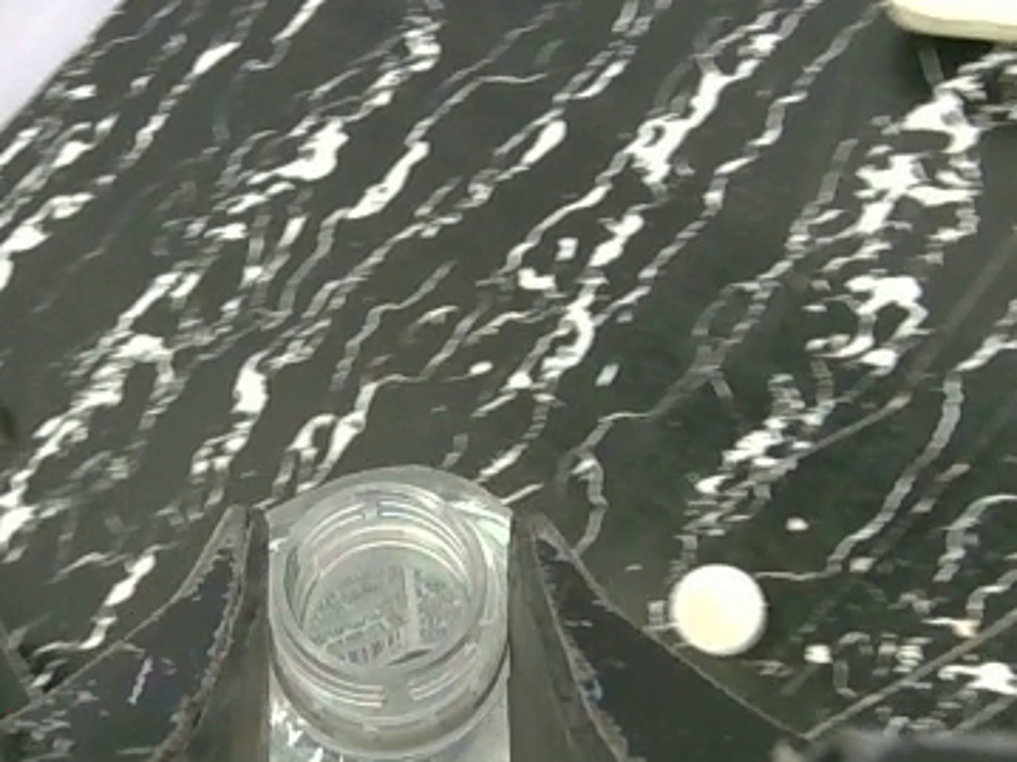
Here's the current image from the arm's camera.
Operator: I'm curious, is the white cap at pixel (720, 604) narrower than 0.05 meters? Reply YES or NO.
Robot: YES
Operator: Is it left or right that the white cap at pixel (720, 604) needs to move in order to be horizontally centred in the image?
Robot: left
